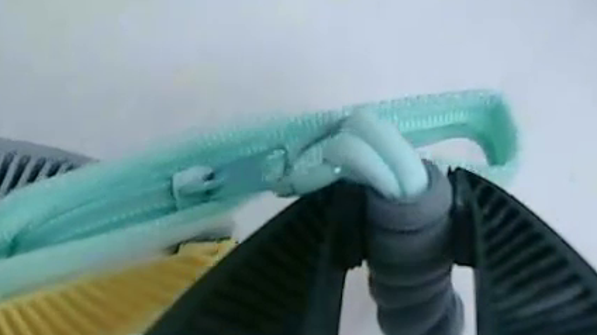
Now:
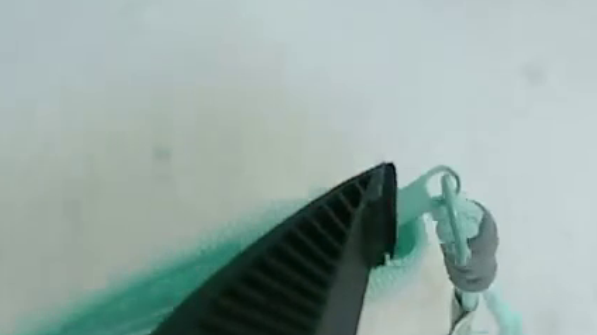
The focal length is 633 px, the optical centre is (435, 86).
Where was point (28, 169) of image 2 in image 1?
[189, 90]
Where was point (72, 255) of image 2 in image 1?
hidden
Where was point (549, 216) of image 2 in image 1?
out of view
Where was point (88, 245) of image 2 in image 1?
hidden
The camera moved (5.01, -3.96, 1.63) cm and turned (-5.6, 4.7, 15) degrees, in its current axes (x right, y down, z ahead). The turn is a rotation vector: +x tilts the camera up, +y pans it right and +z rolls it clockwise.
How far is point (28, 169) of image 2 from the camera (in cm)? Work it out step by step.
Same point in image 1: (189, 90)
Lens distortion: small
Without the rotation = (189, 90) rotated by (5.6, -4.7, -15) degrees = (130, 101)
Shift in x = 130 - 28 = 102 px
Pixels from centre = 130 - 435 = -305 px
Depth = (focal length * move right - pixels from centre * move ahead) / shift = (633 * 5.01 - (-305) * 1.63) / 102 = (3171.33 - (-497.15)) / 102 = 3668.48 / 102 = 36.0 cm
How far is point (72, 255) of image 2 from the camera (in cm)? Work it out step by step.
Same point in image 1: hidden, so can't triangulate
Depth ~ 34.4 cm
